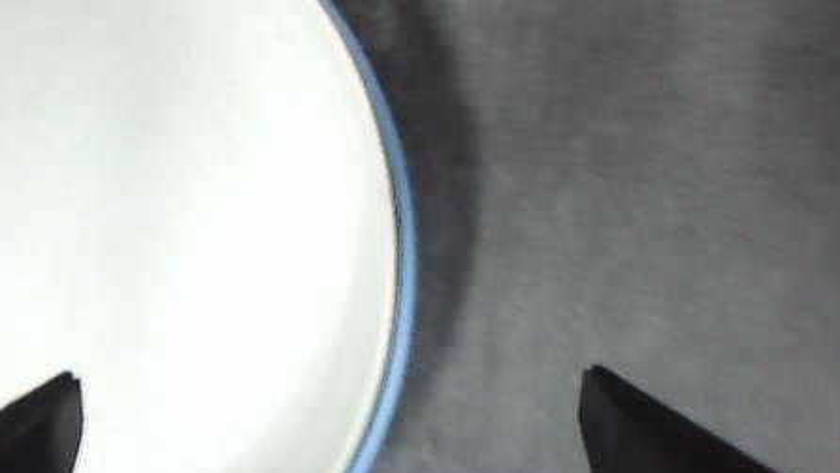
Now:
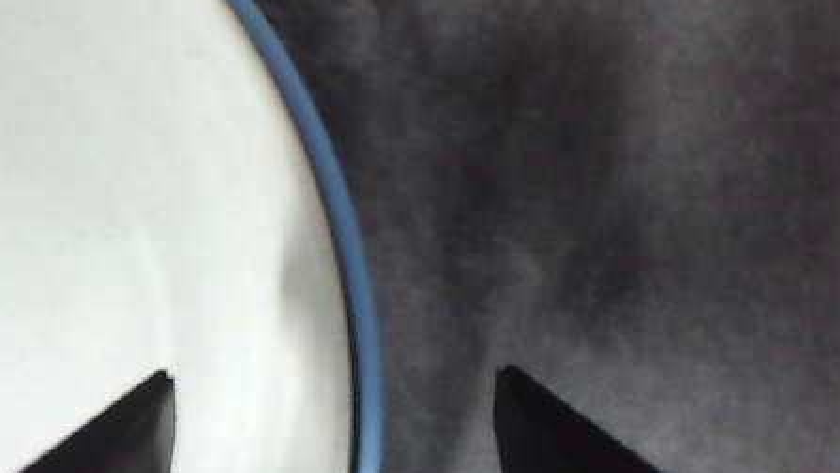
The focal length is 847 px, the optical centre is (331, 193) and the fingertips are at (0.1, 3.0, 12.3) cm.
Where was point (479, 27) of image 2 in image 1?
[463, 21]
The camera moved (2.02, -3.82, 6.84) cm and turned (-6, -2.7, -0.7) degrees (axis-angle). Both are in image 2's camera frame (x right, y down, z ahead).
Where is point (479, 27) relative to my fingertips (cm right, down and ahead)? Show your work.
Same point in image 1: (463, 21)
Lens distortion: small
With the camera's turn undone = (463, 21) rotated by (6, 2.7, 0.7) degrees = (511, -74)
Parallax in y = -74 - 27 = -101 px
Pixels from centre = -74 - 193 = -267 px
Depth = (focal length * move down - pixels from centre * move ahead) / parallax = (847 * (-3.82) - (-267) * 6.84) / (-101) = (-3235.54 - (-1826.28)) / (-101) = -1409.26 / (-101) = 14.0 cm
Right of the camera = (x - centre x) * depth / focal length = (479 - 331) * 14.0 / 847 = 2.4 cm
Down from the camera = (y - centre y) * depth / focal length = (27 - 193) * 14.0 / 847 = -2.7 cm
Offset = (right, down, depth) - fingertips = (2.4, -2.7, 14.0) - (0.1, 3.0, 12.3) = (2.3, -5.7, 1.7) cm
If I closed now, would that point be between the fingertips? no
